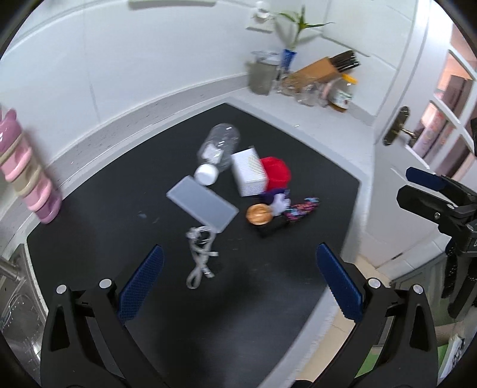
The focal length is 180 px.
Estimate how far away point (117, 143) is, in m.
0.344
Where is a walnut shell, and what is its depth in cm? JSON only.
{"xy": [258, 214], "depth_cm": 27.4}
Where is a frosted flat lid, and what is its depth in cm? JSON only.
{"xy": [202, 203], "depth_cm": 28.0}
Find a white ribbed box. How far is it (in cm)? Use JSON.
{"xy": [249, 171], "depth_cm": 28.3}
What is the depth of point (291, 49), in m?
0.646
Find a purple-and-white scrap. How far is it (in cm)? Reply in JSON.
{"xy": [278, 201], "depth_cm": 27.2}
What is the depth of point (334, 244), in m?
0.274
